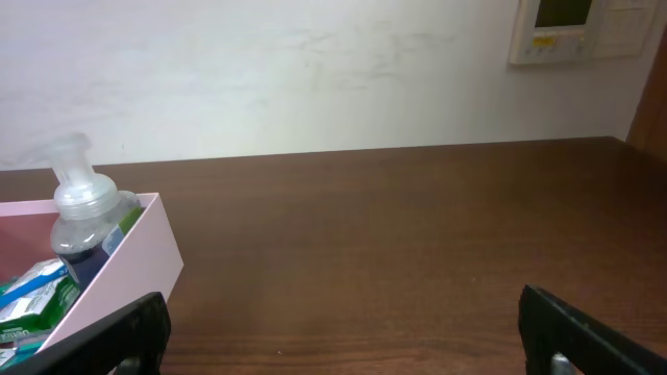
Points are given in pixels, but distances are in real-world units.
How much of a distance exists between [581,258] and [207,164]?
1.833 feet

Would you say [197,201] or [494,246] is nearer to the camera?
[494,246]

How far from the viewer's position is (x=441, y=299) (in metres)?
0.311

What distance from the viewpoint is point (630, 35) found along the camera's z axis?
539mm

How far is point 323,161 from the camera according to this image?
0.592m

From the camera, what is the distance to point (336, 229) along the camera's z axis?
0.414 meters

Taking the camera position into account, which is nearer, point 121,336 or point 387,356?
point 121,336

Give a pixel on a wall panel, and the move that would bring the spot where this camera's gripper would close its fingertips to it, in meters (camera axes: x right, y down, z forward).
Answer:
(572,29), offset (0.382, -0.282, 0.432)

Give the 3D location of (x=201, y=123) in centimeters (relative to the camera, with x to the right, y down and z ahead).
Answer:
(-22.8, -11.1, 59.8)

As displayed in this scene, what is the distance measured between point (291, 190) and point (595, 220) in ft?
1.290

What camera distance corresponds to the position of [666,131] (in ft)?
1.896

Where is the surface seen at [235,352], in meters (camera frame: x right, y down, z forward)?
(-0.077, 0.135, 0.273)

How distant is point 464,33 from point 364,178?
28.2 centimetres

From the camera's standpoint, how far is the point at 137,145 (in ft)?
2.014

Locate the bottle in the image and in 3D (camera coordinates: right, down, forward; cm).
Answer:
(79, 213), at (-19.3, 2.1, 25.8)

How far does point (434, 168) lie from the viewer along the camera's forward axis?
1.790 ft

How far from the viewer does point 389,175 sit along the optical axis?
0.531 meters

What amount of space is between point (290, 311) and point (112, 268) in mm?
148

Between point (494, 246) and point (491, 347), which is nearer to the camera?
point (491, 347)
